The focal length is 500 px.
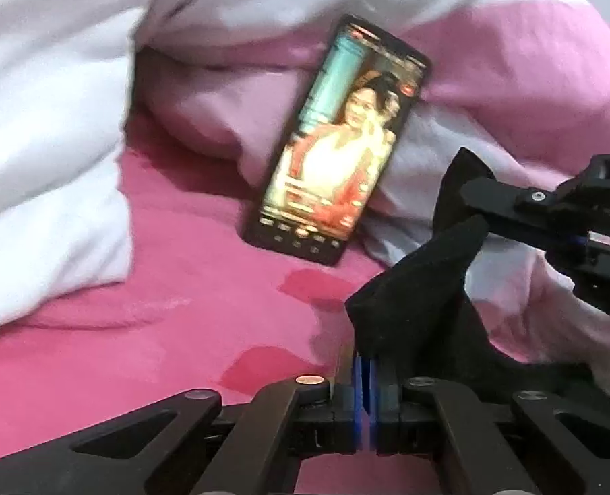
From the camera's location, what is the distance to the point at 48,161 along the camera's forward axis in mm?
191

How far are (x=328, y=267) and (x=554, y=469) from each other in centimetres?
26.8

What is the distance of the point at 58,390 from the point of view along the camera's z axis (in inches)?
6.18

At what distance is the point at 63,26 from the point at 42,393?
150mm

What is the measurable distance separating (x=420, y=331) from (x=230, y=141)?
0.596ft

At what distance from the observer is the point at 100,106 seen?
21.9 centimetres

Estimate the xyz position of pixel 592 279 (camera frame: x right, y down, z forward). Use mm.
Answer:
(129, 15, 199)

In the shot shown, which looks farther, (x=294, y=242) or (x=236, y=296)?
(x=294, y=242)

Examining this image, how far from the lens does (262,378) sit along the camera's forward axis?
0.719 ft

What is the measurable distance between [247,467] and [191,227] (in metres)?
0.23

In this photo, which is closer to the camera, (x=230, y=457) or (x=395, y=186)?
(x=230, y=457)

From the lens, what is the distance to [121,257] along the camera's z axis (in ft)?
0.72

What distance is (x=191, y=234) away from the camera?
27.8 cm

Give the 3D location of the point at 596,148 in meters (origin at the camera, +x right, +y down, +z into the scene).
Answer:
(0.223, -0.077, 0.334)

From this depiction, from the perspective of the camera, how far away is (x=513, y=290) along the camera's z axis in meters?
0.34

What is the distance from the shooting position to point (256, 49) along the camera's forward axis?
0.29 meters

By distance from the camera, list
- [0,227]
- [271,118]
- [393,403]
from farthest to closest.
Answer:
1. [271,118]
2. [0,227]
3. [393,403]

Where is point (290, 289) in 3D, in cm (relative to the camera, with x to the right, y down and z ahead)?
(-0.9, 2.4, 28.9)

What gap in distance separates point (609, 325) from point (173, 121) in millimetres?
349

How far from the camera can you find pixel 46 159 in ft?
0.62

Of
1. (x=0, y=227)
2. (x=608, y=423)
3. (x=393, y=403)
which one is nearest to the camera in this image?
(x=608, y=423)

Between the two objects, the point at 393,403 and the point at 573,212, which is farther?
the point at 573,212

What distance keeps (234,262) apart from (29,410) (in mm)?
155
